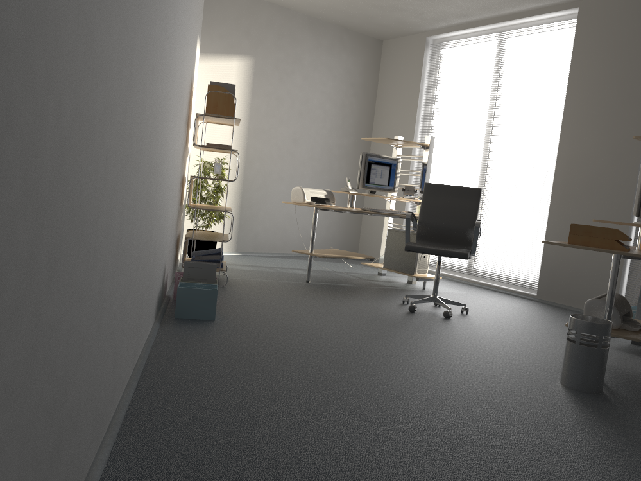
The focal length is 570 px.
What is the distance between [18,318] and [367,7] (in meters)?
6.32

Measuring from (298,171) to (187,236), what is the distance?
284cm

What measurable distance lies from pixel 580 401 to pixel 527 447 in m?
0.78

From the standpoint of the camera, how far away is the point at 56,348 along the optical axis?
111cm

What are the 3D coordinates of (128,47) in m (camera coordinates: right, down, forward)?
(-0.54, -0.54, 1.58)

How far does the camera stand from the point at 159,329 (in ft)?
10.5

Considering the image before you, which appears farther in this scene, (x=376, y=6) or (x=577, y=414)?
(x=376, y=6)

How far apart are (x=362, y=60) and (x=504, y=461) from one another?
6.43 m

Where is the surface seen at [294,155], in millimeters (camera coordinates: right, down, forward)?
(-331, -1073, 7154)

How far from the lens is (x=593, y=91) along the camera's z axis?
5.42 meters

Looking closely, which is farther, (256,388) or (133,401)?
(256,388)

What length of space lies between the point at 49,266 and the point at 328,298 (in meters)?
3.77

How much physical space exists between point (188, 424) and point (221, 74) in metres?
5.10

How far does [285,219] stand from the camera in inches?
284

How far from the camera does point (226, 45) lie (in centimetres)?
641

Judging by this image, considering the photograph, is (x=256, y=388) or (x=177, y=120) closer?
(x=256, y=388)

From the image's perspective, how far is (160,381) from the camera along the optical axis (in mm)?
2423

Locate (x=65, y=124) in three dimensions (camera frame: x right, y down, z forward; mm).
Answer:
(-460, -209, 1029)

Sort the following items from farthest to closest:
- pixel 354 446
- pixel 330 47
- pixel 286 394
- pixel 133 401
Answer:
pixel 330 47
pixel 286 394
pixel 133 401
pixel 354 446

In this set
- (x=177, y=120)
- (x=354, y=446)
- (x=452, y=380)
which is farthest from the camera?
(x=177, y=120)

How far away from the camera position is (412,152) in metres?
7.28

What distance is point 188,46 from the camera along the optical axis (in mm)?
3930

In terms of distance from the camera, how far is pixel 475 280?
257 inches
